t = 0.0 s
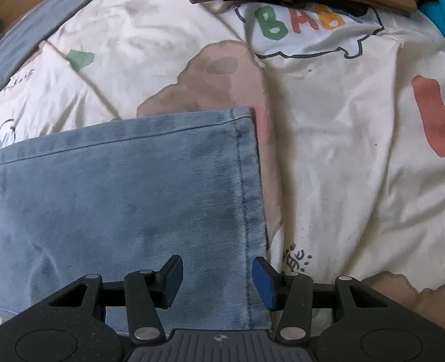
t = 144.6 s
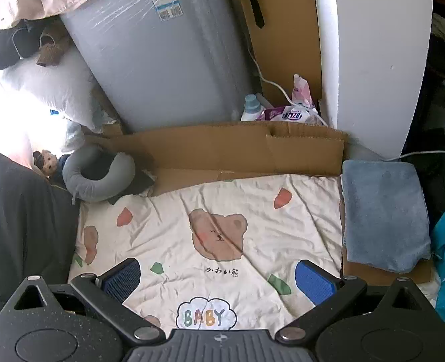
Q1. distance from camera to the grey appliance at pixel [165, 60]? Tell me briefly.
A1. The grey appliance at pixel [165, 60] sits about 68.2 centimetres away.

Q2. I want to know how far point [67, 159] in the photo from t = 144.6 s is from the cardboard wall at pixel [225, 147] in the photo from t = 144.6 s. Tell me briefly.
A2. approx 65.9 centimetres

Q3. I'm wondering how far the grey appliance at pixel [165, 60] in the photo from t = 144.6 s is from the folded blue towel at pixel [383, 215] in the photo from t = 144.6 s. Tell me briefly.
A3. My estimate is 74.6 centimetres.

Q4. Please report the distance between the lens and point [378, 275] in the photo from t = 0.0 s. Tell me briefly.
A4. 15.9 centimetres or so.

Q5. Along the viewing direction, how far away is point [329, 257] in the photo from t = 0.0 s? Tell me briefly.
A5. It's roughly 16.7 centimetres from the lens.

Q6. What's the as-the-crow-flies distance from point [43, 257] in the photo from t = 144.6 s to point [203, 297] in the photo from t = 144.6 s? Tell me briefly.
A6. About 63.2 centimetres.

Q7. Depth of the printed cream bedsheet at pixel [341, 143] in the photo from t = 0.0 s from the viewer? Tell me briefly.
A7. 18.7 centimetres or so.

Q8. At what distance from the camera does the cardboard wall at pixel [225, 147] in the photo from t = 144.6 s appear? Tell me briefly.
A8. Estimated at 86.5 centimetres.

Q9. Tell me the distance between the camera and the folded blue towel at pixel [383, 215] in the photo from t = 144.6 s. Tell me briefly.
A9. Estimated at 54.4 centimetres.

